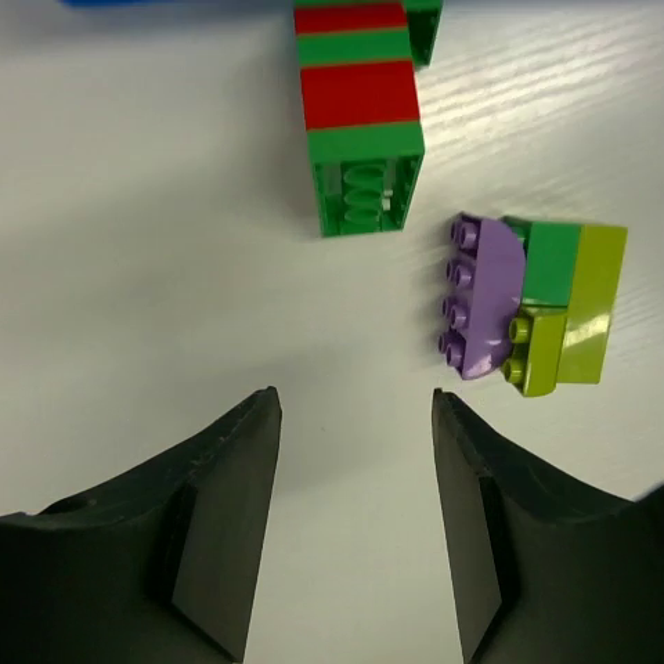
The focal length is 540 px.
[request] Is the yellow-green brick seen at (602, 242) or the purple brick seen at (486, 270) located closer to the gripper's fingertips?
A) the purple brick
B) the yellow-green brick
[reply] A) the purple brick
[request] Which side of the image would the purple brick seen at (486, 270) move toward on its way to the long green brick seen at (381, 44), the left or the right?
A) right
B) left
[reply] B) left
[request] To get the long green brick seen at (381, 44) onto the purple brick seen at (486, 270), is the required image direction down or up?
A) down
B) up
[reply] A) down
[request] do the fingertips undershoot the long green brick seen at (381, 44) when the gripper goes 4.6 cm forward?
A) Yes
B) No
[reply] A) Yes
